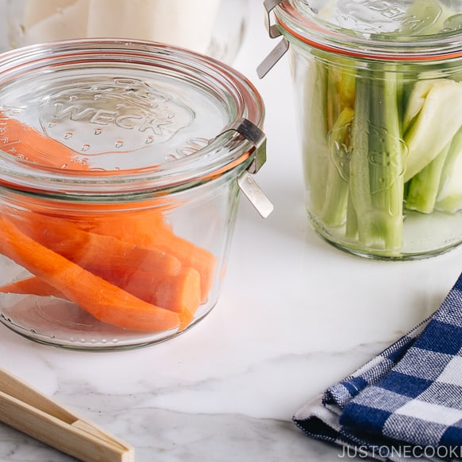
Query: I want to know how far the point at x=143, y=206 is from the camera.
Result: 68.7 cm
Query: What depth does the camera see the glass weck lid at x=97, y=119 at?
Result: 73.3 cm
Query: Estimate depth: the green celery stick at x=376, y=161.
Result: 74.0 cm
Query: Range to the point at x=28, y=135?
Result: 71.8 cm
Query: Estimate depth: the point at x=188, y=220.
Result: 70.8 cm
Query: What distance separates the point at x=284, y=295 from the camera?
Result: 74.9 cm
